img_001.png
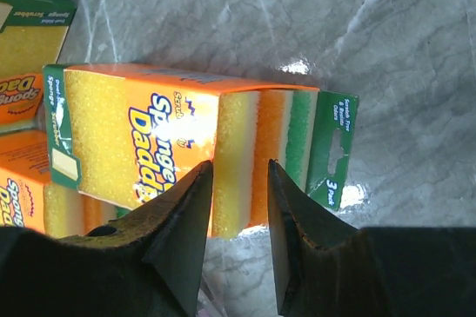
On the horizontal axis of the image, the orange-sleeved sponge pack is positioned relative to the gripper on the left.
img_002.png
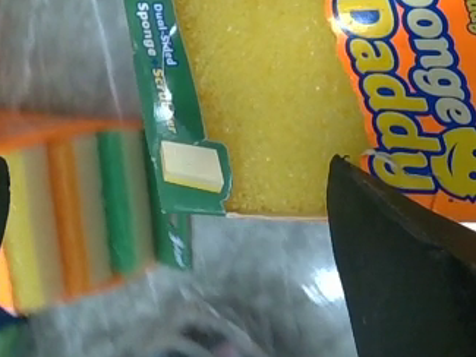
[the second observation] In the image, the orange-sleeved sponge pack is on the right.
